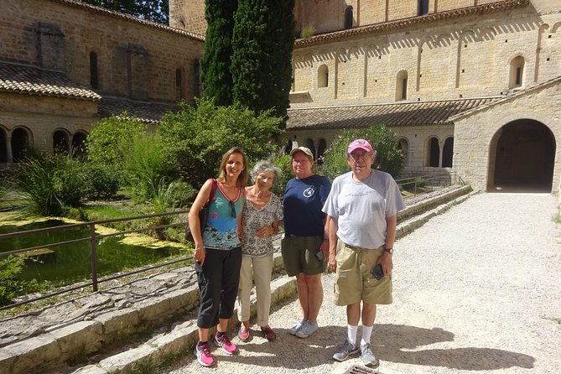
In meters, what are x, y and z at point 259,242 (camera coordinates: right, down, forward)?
(-0.19, 0.51, 3.46)

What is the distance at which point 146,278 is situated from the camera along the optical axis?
448 centimetres

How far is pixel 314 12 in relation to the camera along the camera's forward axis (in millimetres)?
26953

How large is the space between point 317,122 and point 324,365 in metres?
20.1

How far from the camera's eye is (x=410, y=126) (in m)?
18.9

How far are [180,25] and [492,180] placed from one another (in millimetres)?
25332

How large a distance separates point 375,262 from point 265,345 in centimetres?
135

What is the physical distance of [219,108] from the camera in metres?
12.2

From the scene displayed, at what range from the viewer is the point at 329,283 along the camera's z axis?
5.30 metres

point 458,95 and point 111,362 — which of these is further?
point 458,95

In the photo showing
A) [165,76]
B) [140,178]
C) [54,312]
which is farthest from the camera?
[165,76]

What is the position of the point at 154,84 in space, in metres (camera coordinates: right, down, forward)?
(-7.85, -6.41, 23.52)

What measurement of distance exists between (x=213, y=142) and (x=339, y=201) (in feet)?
24.8

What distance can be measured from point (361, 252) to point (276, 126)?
1036cm

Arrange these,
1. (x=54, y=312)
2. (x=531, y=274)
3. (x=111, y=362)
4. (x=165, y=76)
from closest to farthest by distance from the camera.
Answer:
1. (x=111, y=362)
2. (x=54, y=312)
3. (x=531, y=274)
4. (x=165, y=76)

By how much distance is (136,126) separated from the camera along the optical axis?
14.4 meters

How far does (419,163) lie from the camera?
19.3 m

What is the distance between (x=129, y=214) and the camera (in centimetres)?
941

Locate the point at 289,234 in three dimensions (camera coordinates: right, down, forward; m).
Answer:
(0.09, 0.45, 3.57)

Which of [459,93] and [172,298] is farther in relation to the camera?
[459,93]

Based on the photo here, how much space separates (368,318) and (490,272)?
351 centimetres

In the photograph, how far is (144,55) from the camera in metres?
22.0

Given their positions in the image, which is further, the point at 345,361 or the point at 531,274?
the point at 531,274
